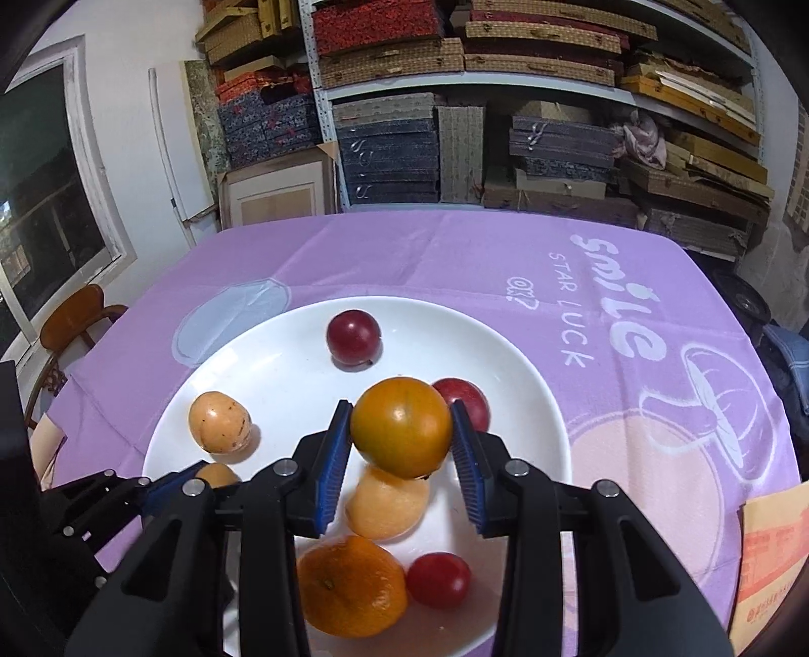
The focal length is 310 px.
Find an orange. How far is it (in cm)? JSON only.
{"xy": [400, 418], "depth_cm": 10.0}
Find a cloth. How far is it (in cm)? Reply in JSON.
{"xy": [658, 382], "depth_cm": 18.5}
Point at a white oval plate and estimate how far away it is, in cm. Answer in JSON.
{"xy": [279, 368], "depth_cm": 23.2}
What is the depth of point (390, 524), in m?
0.111
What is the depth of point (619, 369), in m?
0.203
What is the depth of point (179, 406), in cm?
18.2
